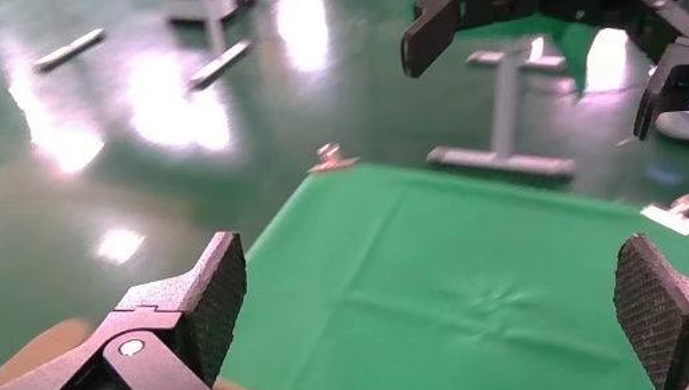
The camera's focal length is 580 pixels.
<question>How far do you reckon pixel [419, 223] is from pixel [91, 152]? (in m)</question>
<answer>2.18 m</answer>
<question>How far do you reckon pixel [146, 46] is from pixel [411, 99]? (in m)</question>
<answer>1.73 m</answer>
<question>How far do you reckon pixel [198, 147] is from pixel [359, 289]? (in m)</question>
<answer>2.01 m</answer>
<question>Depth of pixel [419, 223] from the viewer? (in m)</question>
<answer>0.83 m</answer>
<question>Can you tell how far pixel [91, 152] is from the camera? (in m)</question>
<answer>2.64 m</answer>
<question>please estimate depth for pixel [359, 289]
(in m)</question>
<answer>0.73 m</answer>
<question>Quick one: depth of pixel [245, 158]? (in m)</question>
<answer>2.52 m</answer>
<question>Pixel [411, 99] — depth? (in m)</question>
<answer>2.85 m</answer>
